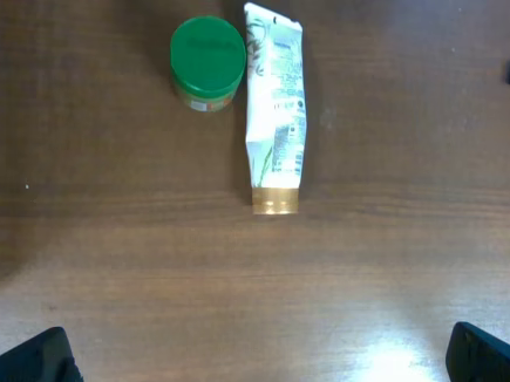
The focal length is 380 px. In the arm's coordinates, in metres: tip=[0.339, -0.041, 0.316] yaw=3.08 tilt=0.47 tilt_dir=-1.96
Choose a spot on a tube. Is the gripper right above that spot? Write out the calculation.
Tube: pixel (276, 127)
Going straight down, the gripper lands at: (212, 238)
Offset right in the picture ≈ 0.061 m
Offset up in the picture ≈ 0.117 m
Picture right, in the arm's axes = (cos(yaw), sin(yaw)) = (cos(3.08), sin(3.08)) = (-0.998, 0.062)
Picture up, in the arm's axes = (-sin(yaw), cos(yaw)) = (-0.062, -0.998)
Move = offset right × picture right + offset up × picture up = 0.061 × (-0.998, 0.062) + 0.117 × (-0.062, -0.998) = (-0.068, -0.113) m
Target = tip + move = (0.339, -0.041) + (-0.068, -0.113) = (0.271, -0.154) m
Length of the move = √((-0.068)² + (-0.113)²) = 0.132 m
Lined up (within 0.02 m)? 0.132 ≥ 0.02, so no
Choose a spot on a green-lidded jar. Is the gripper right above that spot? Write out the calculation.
Green-lidded jar: pixel (208, 46)
Going straight down, the gripper lands at: (212, 238)
Offset right in the picture ≈ -0.009 m
Offset up in the picture ≈ 0.175 m
Picture right, in the arm's axes = (cos(yaw), sin(yaw)) = (cos(3.08), sin(3.08)) = (-0.998, 0.062)
Picture up, in the arm's axes = (-sin(yaw), cos(yaw)) = (-0.062, -0.998)
Move = offset right × picture right + offset up × picture up = -0.009 × (-0.998, 0.062) + 0.175 × (-0.062, -0.998) = (-0.002, -0.175) m
Target = tip + move = (0.339, -0.041) + (-0.002, -0.175) = (0.337, -0.216) m
Length of the move = √((-0.002)² + (-0.175)²) = 0.175 m
Lined up (within 0.02 m)? 0.175 ≥ 0.02, so no
